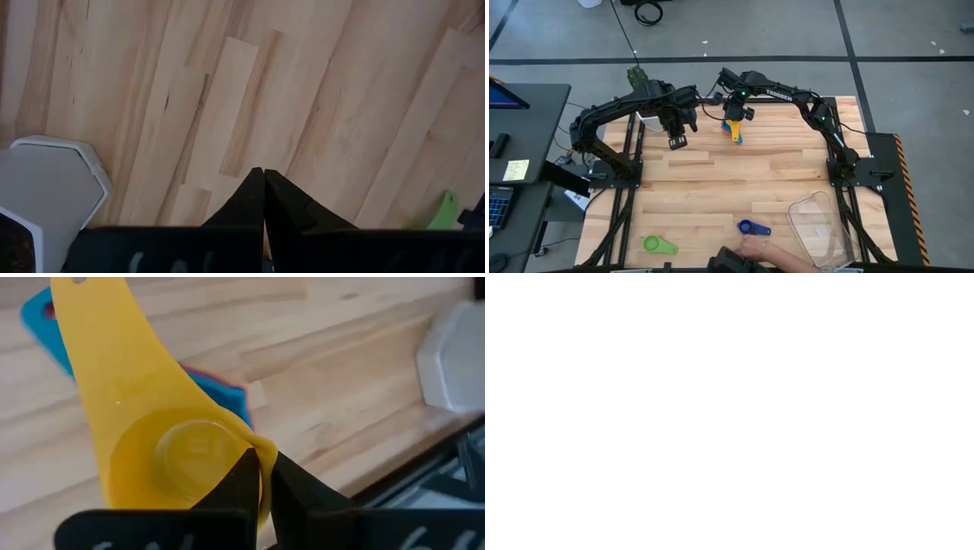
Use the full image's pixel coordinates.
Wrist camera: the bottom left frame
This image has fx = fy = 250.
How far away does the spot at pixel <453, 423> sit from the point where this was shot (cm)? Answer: 32.6 centimetres, roughly.
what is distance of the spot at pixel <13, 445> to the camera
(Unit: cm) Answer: Looks like 15.3 centimetres.
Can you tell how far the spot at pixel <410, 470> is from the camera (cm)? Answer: Its depth is about 28.3 centimetres.
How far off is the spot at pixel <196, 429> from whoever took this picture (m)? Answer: The camera is 0.136 metres from the spot at pixel <196, 429>.
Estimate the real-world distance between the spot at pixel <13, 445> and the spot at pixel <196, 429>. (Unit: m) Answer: About 0.121 metres, straight-line.
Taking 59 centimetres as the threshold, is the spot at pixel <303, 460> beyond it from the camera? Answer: nope
